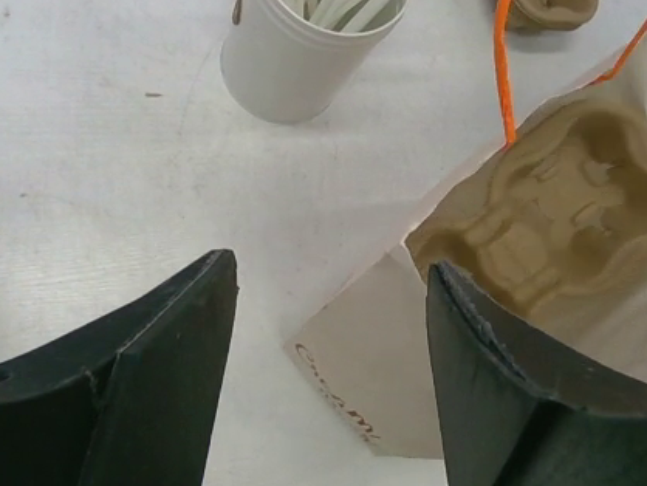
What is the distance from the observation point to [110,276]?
0.45 meters

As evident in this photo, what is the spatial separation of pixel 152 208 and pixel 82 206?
4.9 cm

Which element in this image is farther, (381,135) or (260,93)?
(381,135)

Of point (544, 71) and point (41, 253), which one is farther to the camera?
point (544, 71)

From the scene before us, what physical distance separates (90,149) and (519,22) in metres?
0.41

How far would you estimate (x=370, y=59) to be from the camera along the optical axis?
1.821ft

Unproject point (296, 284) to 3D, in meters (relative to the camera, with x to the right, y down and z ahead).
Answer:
(-0.021, 0.032, 0.494)

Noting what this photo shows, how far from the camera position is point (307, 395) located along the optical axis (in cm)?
48.0

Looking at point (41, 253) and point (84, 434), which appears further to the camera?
point (41, 253)

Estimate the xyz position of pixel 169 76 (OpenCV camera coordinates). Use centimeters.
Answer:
(-12.6, -13.6, 49.4)

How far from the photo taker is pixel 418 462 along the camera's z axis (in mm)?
497

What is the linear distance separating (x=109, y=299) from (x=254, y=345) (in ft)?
0.37

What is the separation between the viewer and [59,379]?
0.08m

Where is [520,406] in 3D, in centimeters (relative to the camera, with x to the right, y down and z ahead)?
(2.2, 1.8, 6.8)

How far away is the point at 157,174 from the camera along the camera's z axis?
47.6 cm

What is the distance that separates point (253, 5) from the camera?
1.295 feet

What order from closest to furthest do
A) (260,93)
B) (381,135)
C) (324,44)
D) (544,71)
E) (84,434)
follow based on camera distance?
(84,434), (324,44), (260,93), (381,135), (544,71)

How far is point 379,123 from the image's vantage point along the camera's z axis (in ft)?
1.79

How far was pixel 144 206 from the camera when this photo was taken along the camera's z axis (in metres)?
0.47

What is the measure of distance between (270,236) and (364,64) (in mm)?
188

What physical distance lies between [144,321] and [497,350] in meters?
0.06

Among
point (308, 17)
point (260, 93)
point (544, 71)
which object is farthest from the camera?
point (544, 71)

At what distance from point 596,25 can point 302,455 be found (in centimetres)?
54.7
